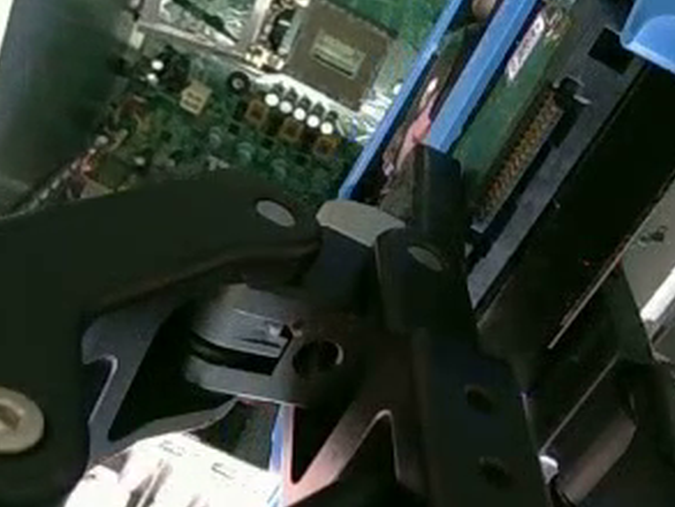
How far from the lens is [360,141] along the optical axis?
1.510 ft

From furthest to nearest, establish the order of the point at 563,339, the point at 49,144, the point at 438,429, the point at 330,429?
the point at 49,144 > the point at 563,339 > the point at 330,429 > the point at 438,429

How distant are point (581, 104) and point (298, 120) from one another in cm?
33.3

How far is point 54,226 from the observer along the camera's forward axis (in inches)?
3.68

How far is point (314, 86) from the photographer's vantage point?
1.471 ft

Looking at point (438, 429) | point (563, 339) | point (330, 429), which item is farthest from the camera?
point (563, 339)

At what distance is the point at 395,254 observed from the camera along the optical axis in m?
0.114

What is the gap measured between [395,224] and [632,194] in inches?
1.36

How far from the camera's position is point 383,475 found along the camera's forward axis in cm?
8.5

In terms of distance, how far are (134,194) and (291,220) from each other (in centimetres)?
2.0

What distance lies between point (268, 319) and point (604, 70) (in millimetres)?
58

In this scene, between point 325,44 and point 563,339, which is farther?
point 325,44

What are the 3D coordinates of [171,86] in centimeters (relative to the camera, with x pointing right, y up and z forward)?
(-8.0, 8.1, 46.3)

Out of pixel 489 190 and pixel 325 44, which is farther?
pixel 325 44

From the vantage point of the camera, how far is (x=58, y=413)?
74 millimetres

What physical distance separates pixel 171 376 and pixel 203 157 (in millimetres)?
381

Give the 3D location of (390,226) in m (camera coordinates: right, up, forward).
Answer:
(0.008, 0.004, 0.128)

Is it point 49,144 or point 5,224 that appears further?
point 49,144

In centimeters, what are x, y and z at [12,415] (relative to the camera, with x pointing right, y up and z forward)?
(-2.5, -1.3, 7.2)

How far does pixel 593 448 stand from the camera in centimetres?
12.4

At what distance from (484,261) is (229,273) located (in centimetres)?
4.9

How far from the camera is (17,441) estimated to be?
7.0 cm

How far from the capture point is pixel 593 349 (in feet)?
0.430
